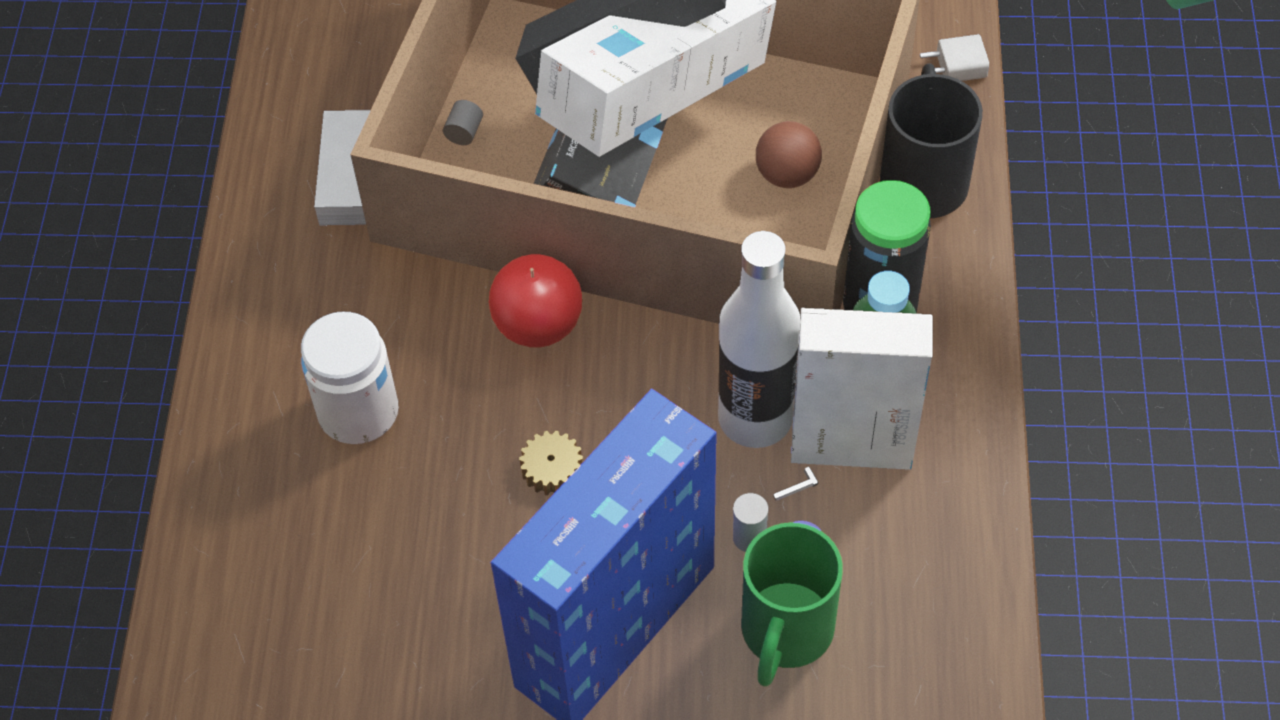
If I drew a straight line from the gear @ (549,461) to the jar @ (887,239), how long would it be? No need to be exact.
approx. 1ft

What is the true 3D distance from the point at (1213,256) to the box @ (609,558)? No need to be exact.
approx. 5ft

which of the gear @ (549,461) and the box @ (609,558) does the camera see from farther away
the gear

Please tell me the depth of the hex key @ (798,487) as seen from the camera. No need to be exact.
approx. 5ft

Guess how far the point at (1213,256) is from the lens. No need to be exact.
approx. 9ft

